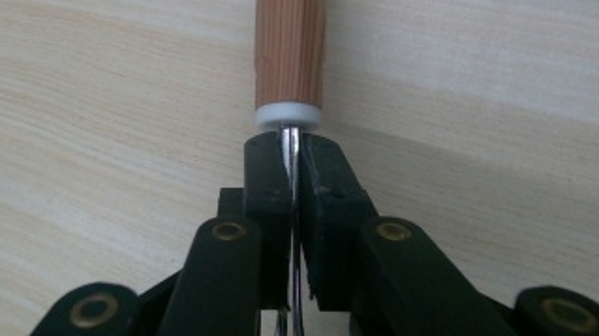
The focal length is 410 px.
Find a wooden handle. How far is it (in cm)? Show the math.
Position in the image: (290, 4)
Edge pixels: (258, 12), (323, 12)
Apparent size = 323 - 258 = 65 px
Actual size ~ 1.5 cm
Depth = focal length * actual size / apparent size = 410 * 1.5 / 65 = 9.5 cm
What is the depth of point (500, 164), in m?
0.113
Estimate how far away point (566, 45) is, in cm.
11.3
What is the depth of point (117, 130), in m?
0.149
